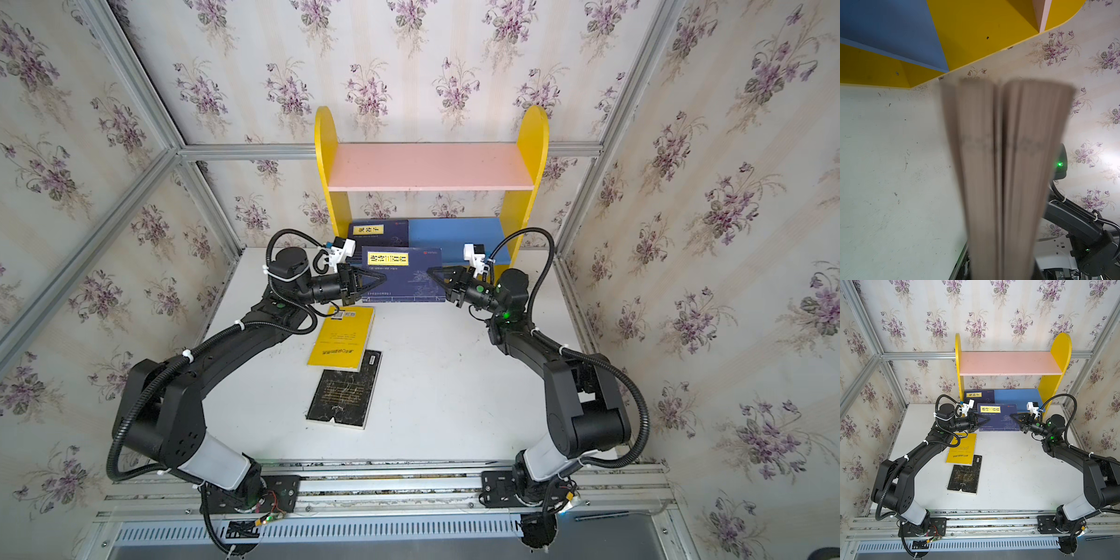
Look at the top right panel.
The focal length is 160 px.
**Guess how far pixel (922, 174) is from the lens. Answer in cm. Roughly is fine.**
47

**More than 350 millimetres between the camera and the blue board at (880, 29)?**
no

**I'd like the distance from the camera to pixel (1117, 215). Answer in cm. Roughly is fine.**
65

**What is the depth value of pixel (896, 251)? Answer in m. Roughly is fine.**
0.35

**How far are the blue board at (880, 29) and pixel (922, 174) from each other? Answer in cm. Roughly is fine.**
32

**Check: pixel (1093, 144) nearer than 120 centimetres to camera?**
yes

